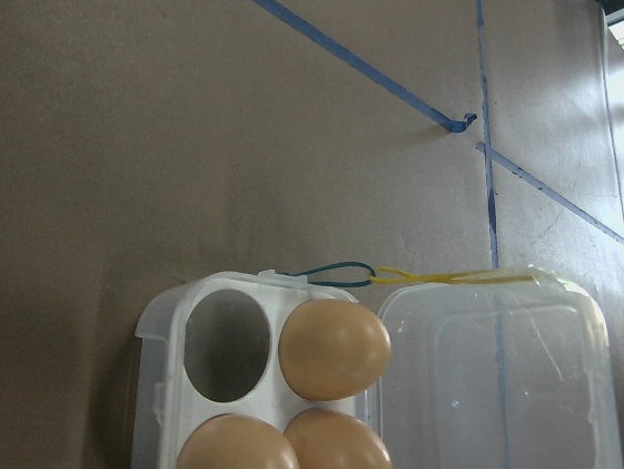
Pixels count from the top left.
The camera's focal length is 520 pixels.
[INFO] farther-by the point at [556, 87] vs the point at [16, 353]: 45.9 centimeters
